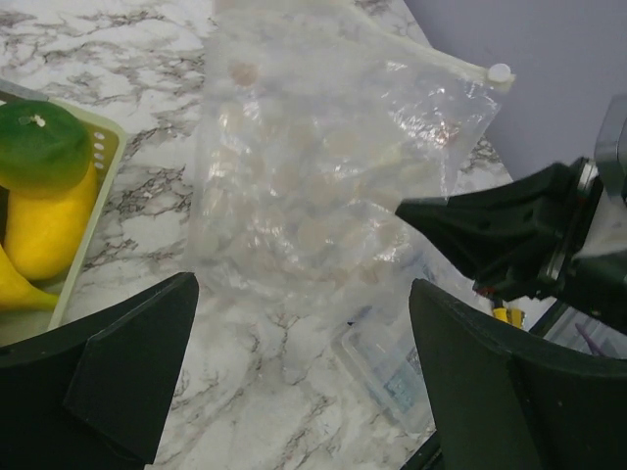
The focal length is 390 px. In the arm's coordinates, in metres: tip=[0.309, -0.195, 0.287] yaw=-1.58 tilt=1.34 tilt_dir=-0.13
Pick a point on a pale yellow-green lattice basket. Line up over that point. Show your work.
Pale yellow-green lattice basket: at (18, 325)
Where the gripper would land: (182, 365)
Offset right in the picture ≈ -0.136 m
Offset up in the picture ≈ 0.024 m
Picture right, in the arm's axes = (cos(yaw), sin(yaw)) = (cos(-1.58), sin(-1.58)) = (-0.009, -1.000)
Picture up, in the arm's axes = (-sin(yaw), cos(yaw)) = (1.000, -0.009)
Move = offset right × picture right + offset up × picture up = -0.136 × (-0.009, -1.000) + 0.024 × (1.000, -0.009) = (0.025, 0.136) m
Goal = tip + move = (0.309, -0.195) + (0.025, 0.136) = (0.334, -0.059) m
Length of the move = √(0.025² + 0.136²) = 0.138 m
Already lined up (within 0.02 m)? 0.138 ≥ 0.02, so no
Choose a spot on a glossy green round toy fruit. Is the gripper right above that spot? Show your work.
Glossy green round toy fruit: at (44, 141)
Where the gripper would land: (182, 365)
Offset right in the picture ≈ -0.134 m
Offset up in the picture ≈ 0.133 m
Picture right, in the arm's axes = (cos(yaw), sin(yaw)) = (cos(-1.58), sin(-1.58)) = (-0.009, -1.000)
Picture up, in the arm's axes = (-sin(yaw), cos(yaw)) = (1.000, -0.009)
Move = offset right × picture right + offset up × picture up = -0.134 × (-0.009, -1.000) + 0.133 × (1.000, -0.009) = (0.134, 0.133) m
Goal = tip + move = (0.309, -0.195) + (0.134, 0.133) = (0.443, -0.062) m
Length of the move = √(0.134² + 0.133²) = 0.189 m
Lined up (within 0.02 m)? 0.189 ≥ 0.02, so no
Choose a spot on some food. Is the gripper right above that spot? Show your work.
Food: at (44, 227)
Where the gripper would land: (182, 365)
Offset right in the picture ≈ -0.129 m
Offset up in the picture ≈ 0.091 m
Picture right, in the arm's axes = (cos(yaw), sin(yaw)) = (cos(-1.58), sin(-1.58)) = (-0.009, -1.000)
Picture up, in the arm's axes = (-sin(yaw), cos(yaw)) = (1.000, -0.009)
Move = offset right × picture right + offset up × picture up = -0.129 × (-0.009, -1.000) + 0.091 × (1.000, -0.009) = (0.092, 0.128) m
Goal = tip + move = (0.309, -0.195) + (0.092, 0.128) = (0.401, -0.067) m
Length of the move = √(0.092² + 0.128²) = 0.158 m
Lined up (within 0.02 m)? 0.158 ≥ 0.02, so no
